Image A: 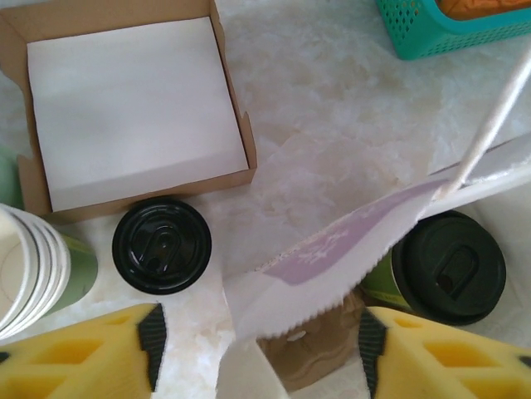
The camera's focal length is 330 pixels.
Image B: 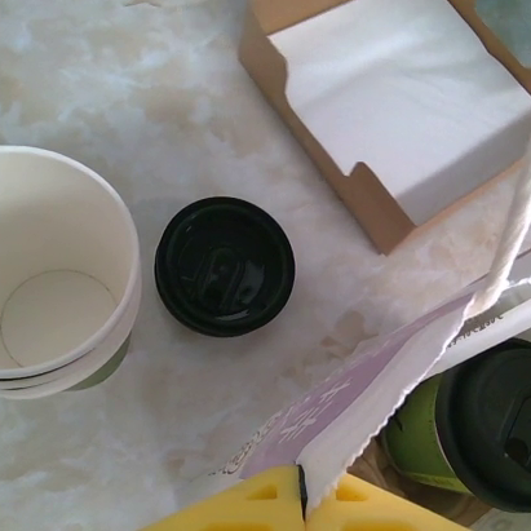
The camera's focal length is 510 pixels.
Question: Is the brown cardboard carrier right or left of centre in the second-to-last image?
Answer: left

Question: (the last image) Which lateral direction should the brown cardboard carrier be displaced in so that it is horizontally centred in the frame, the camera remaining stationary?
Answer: left

